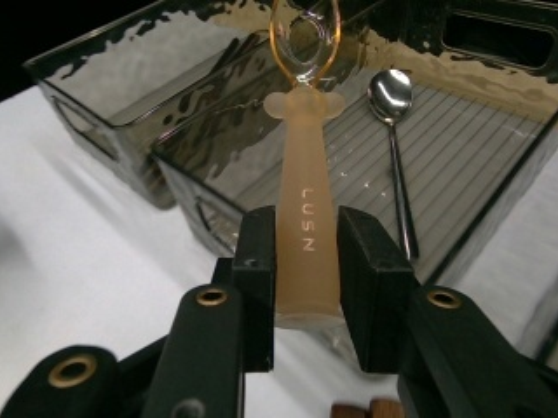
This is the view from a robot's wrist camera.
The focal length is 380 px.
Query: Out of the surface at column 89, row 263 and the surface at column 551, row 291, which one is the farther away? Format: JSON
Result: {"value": "surface at column 89, row 263"}
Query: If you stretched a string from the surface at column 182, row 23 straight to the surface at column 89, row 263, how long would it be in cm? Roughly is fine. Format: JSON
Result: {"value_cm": 26}
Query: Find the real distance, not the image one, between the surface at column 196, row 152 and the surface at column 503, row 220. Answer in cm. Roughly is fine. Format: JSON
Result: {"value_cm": 19}
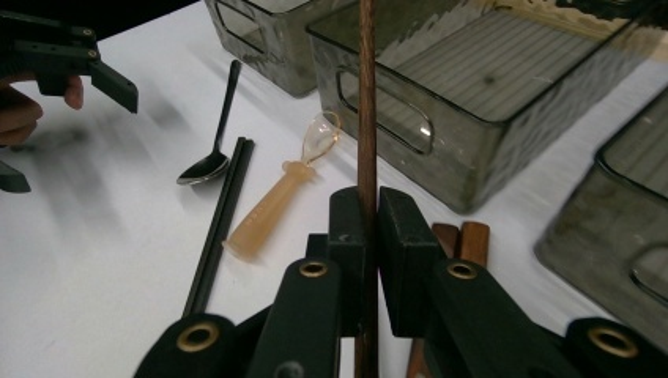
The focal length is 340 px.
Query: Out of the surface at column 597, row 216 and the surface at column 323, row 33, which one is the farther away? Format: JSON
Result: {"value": "surface at column 323, row 33"}
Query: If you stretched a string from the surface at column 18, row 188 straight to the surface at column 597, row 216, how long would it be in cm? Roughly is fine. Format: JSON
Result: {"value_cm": 30}
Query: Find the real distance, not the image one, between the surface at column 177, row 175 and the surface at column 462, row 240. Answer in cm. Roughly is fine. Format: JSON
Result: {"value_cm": 21}
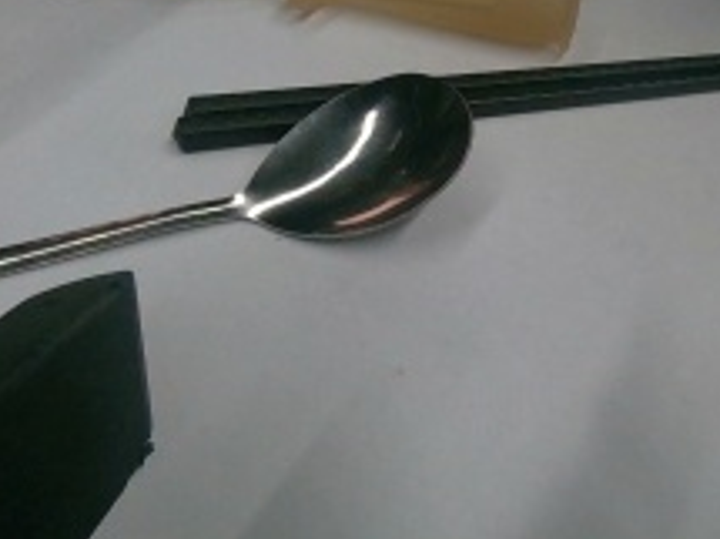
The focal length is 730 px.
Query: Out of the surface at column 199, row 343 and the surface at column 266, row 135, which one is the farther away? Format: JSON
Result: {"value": "surface at column 266, row 135"}
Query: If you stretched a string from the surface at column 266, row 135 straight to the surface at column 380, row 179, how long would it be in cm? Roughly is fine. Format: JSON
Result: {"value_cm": 3}
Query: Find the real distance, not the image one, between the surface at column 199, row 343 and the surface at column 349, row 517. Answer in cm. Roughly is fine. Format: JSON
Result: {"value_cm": 4}
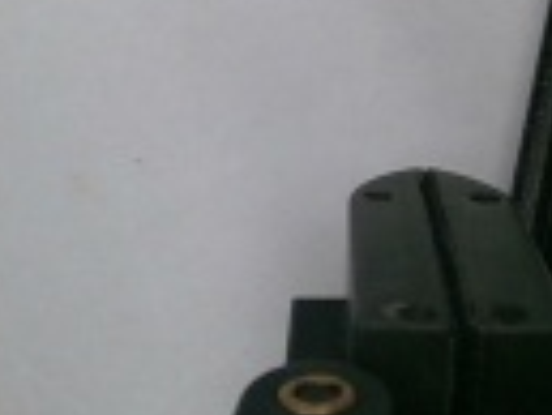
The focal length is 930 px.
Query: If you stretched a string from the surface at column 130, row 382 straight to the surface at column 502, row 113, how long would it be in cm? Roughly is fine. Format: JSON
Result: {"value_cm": 6}
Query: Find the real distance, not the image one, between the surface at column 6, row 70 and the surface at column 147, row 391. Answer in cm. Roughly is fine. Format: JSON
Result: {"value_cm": 5}
